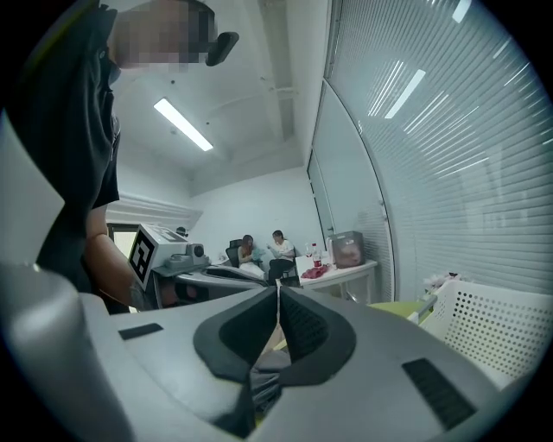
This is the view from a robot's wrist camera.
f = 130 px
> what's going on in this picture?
a fisheye view over a gripper shows an office-like room with someone standing close by on the left and two people sitting at the back.
> What's the depth to pixel [308, 109]?
The depth is 1.40 m.
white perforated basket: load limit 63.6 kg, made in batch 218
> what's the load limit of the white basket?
63.6 kg
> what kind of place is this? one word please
office
> How far is it from the desk at [338, 275] over to pixel [379, 211]?
Just about 0.51 m.
> If you measured straight from pixel [352, 182] to pixel [305, 113] with a ruler, what would you get?
About 1.37 m, straight-line.
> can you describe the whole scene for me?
it's a bright room with white walls, strip lights on the ceiling and a glass partition with blinds on the right. two people sit near tables in the background, while a person in a dark top stands close on the left. the dark-tipped jaws of a gripper fill the bottom middle, with a white perforated basket off to the right.
